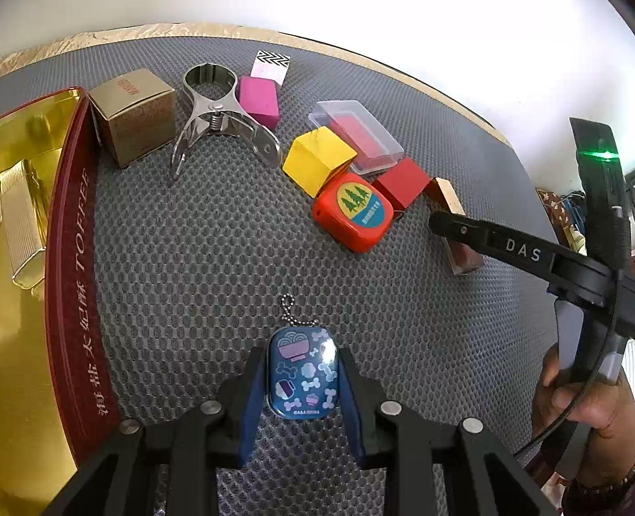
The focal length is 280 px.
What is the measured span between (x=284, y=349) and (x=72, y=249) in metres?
0.101

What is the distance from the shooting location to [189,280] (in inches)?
5.06

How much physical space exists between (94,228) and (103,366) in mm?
76

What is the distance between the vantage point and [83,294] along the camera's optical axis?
0.088m

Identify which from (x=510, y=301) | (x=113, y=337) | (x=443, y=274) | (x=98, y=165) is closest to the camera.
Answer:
(x=113, y=337)

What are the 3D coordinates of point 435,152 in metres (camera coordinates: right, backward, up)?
(0.138, -0.284, 0.124)

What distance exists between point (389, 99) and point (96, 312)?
0.363 m

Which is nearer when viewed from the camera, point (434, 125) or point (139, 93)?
point (139, 93)

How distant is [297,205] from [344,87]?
0.648 ft

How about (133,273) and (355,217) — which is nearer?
(133,273)

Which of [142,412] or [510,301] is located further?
[510,301]

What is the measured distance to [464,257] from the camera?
0.641 feet

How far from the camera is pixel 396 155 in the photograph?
20.1 centimetres

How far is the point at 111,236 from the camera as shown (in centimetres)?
11.8

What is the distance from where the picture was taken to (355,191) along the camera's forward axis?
0.169 metres

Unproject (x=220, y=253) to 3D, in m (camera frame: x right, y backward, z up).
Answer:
(-0.051, -0.138, 0.003)

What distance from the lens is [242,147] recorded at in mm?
178

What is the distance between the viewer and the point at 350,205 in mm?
163

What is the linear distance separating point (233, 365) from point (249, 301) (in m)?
0.033

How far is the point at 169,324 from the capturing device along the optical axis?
114mm

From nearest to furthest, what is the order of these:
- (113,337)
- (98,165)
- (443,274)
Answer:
(113,337) < (98,165) < (443,274)

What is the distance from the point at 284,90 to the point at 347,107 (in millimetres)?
69

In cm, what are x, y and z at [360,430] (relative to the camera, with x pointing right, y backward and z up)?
(1.4, -6.9, -5.0)
